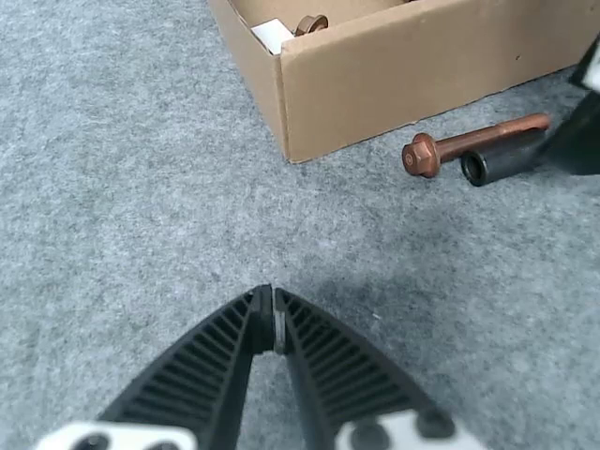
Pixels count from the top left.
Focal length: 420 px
- Let me know the depth of point (595, 155). Use cm. No need to be exact. Return JSON.
- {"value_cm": 13}
- Let me know the depth of point (298, 175). Use cm. No need to be exact. Return JSON.
- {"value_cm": 20}
- Please report the distance between the lens and point (396, 49). Use cm. No need to be exact. Return JSON.
- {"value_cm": 16}
- distance from camera to point (79, 160)? Use cm. No need to be exact. Return JSON.
- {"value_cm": 21}
